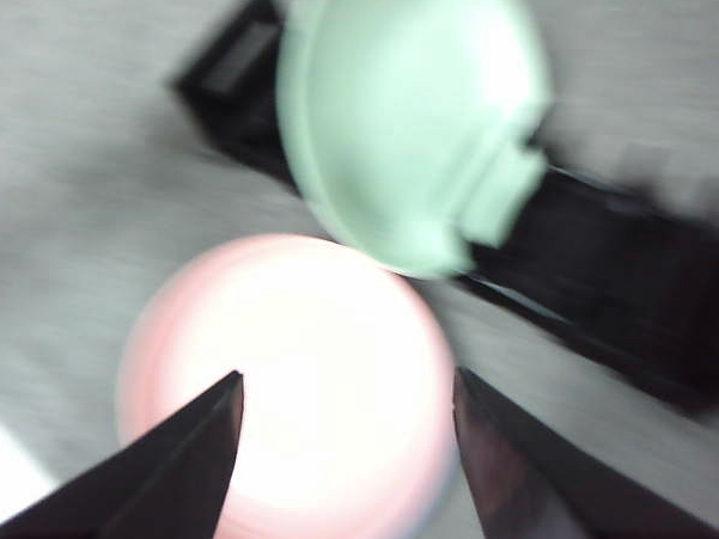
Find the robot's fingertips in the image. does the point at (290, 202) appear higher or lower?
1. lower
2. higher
2. higher

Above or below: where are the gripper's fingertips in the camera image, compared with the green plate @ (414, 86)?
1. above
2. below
2. below

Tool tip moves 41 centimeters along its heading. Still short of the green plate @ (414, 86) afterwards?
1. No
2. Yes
1. No

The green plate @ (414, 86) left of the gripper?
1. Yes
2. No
2. No

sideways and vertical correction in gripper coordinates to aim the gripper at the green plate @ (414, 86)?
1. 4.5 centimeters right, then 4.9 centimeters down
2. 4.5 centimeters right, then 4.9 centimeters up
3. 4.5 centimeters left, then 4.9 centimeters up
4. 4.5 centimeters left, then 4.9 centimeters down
2. 4.5 centimeters right, then 4.9 centimeters up

